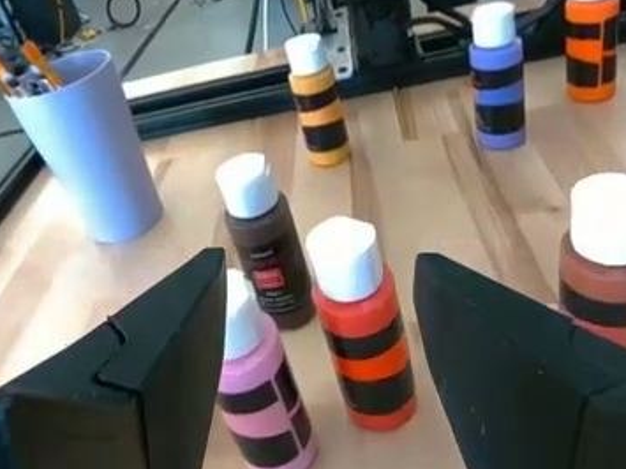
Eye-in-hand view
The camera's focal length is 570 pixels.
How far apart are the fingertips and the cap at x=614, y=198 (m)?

Approximately 0.139 m

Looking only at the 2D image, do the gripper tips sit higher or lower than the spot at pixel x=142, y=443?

Higher

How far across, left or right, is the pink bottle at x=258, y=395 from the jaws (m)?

Left by 0.015 m

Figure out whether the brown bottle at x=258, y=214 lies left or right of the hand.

Left

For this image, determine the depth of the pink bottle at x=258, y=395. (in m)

Approximately 0.214 m

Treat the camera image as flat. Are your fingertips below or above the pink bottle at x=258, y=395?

Above

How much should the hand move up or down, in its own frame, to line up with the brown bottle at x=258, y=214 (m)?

Down by 0.058 m

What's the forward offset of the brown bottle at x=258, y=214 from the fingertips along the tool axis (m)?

Approximately 0.159 m

